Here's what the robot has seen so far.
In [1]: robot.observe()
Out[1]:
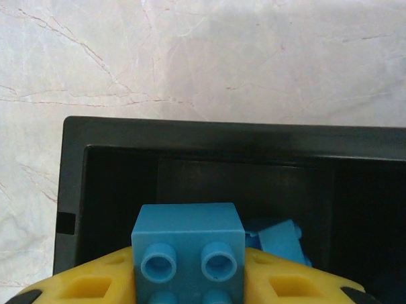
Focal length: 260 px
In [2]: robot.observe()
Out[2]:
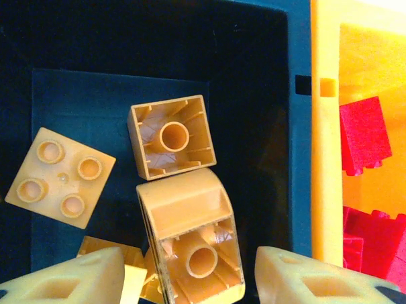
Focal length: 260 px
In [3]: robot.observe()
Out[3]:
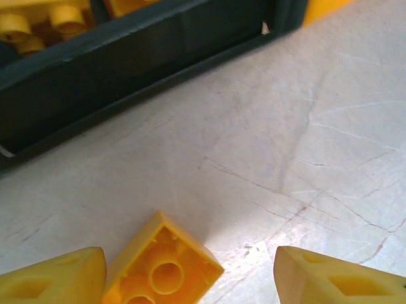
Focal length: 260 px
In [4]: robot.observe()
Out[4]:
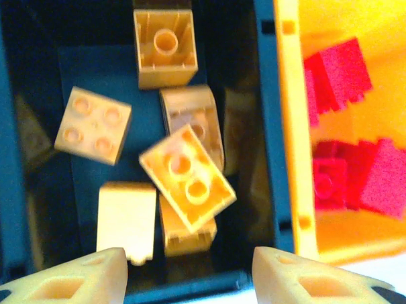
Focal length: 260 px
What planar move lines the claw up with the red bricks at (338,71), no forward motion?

10.1 centimetres to the right / 5.1 centimetres up

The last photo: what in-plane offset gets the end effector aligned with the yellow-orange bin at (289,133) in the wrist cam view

4.5 centimetres to the right / 3.2 centimetres up

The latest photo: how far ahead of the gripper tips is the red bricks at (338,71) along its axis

~11.4 centimetres

